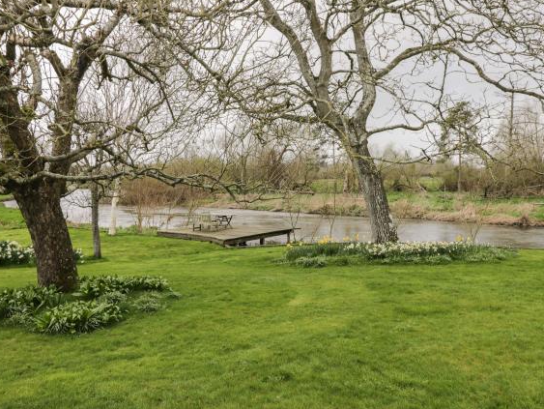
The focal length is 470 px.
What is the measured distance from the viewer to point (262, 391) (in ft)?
16.1

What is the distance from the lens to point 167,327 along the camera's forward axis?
7039 millimetres

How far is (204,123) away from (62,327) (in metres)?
3.57

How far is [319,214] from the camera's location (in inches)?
1304

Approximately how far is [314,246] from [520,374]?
8808 millimetres

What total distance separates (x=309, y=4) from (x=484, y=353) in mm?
6710

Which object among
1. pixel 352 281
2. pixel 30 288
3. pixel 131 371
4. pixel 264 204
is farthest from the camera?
pixel 264 204

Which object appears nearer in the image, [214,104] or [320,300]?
[214,104]

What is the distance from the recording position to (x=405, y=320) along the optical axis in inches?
277

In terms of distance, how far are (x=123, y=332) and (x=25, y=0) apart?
14.7 feet

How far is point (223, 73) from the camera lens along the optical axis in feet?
15.1

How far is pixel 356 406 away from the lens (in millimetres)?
4552

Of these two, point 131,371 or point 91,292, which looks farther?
point 91,292

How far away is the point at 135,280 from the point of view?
9070 mm

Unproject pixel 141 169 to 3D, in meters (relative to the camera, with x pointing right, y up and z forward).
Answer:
(-1.75, 0.47, 6.31)

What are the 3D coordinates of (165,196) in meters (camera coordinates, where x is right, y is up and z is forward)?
(-6.76, 0.51, 30.04)

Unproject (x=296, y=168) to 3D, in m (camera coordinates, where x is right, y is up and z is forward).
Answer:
(0.72, 1.06, 13.86)

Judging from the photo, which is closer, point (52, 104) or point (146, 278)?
point (52, 104)

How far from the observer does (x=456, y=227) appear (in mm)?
25063

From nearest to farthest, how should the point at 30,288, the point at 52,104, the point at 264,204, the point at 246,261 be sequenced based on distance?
the point at 52,104
the point at 30,288
the point at 246,261
the point at 264,204

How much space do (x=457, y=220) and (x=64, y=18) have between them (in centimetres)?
2682

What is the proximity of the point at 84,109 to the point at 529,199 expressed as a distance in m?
26.8

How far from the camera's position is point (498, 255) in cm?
1236
